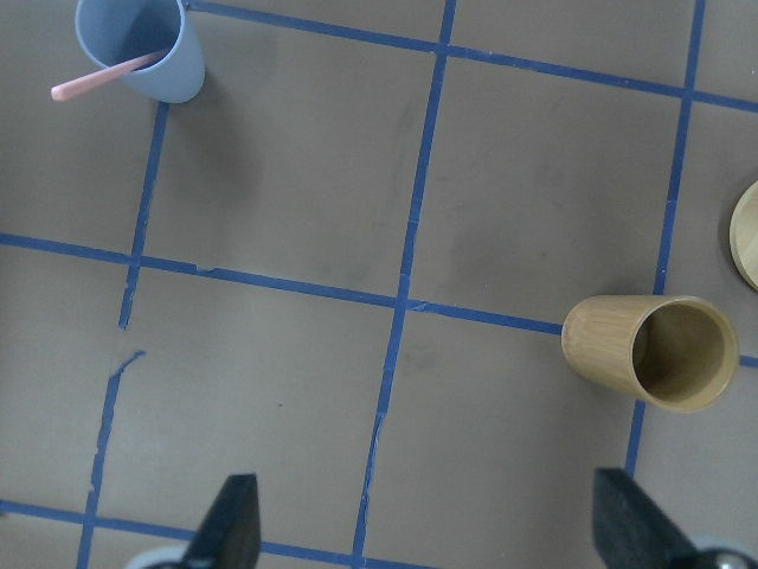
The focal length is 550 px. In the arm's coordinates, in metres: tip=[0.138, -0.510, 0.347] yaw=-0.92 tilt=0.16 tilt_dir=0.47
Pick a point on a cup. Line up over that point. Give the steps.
Cup: pixel (665, 350)
Where the gripper would land: (385, 372)
Offset right in the image ≈ 0.240 m
Offset up in the image ≈ 0.020 m
Image right, in the arm's axes = (cos(yaw), sin(yaw)) = (cos(-0.92), sin(-0.92)) = (0.606, -0.796)
Image up, in the arm's axes = (-sin(yaw), cos(yaw)) = (0.796, 0.606)
Move = offset right · image right + offset up · image up = 0.240 · (0.606, -0.796) + 0.020 · (0.796, 0.606) = (0.161, -0.179) m
New position = tip + move = (0.138, -0.510) + (0.161, -0.179) = (0.299, -0.689) m
Distance to move = √(0.161² + (-0.179)²) = 0.241 m
Lined up already (within 0.02 m)? 0.241 ≥ 0.02, so no
